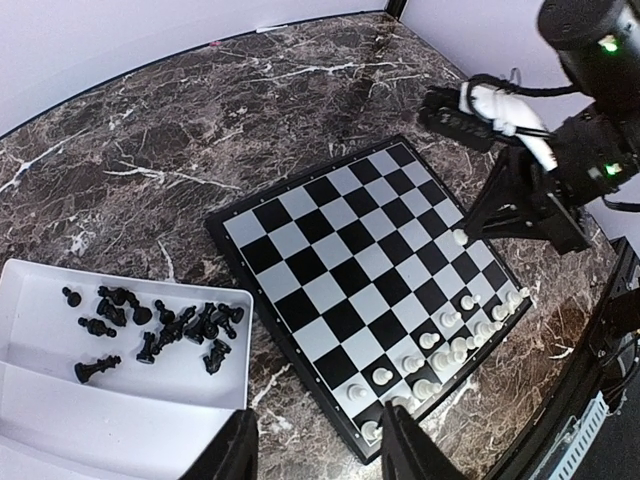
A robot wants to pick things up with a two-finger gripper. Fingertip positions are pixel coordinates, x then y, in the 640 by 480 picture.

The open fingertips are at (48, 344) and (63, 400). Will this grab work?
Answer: No

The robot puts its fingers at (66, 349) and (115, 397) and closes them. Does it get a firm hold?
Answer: Yes

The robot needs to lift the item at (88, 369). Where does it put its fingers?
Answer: [[93, 357], [101, 383]]

